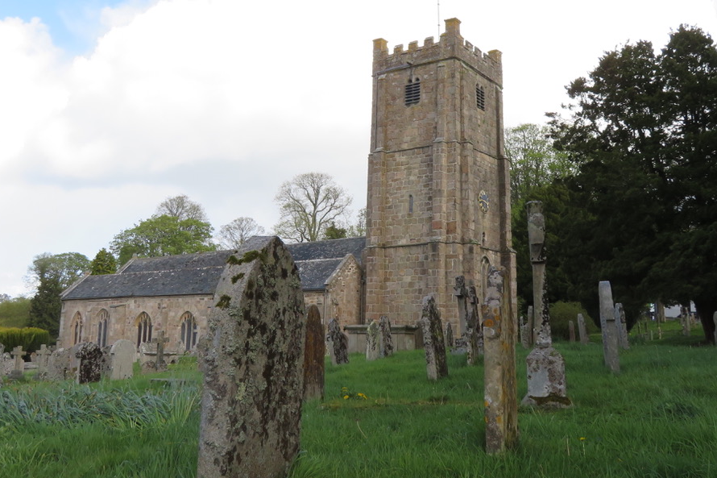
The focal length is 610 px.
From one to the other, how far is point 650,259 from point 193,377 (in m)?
16.4

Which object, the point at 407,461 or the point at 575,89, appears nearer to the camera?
the point at 407,461

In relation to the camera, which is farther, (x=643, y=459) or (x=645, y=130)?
(x=645, y=130)

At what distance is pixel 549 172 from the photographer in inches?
1626

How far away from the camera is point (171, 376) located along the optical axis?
959 centimetres

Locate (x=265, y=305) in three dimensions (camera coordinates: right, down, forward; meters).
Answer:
(-0.56, 0.40, 3.72)

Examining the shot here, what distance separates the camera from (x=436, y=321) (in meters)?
10.7

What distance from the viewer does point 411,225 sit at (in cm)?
2967

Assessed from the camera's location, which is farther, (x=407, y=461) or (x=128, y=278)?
(x=128, y=278)

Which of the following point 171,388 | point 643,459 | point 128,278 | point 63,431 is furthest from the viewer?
point 128,278

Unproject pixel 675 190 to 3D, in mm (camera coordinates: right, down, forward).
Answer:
(10464, -1600, 19468)

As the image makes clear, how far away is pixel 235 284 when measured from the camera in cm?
363

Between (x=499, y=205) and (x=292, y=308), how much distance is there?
29.1 m

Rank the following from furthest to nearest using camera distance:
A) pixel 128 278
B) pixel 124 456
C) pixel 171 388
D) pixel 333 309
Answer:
pixel 128 278 > pixel 333 309 > pixel 171 388 > pixel 124 456

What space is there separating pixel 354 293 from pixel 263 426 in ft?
92.9

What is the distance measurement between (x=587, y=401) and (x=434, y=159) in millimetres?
23264

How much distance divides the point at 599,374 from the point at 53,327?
45846 mm

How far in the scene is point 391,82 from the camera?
3159 cm

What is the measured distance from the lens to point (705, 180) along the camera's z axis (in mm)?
18779

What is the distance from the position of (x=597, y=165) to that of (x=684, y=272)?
197 inches

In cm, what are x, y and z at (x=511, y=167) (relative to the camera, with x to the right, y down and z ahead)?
(1081, -506, 4192)

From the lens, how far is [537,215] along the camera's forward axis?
31.4ft

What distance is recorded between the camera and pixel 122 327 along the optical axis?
120ft
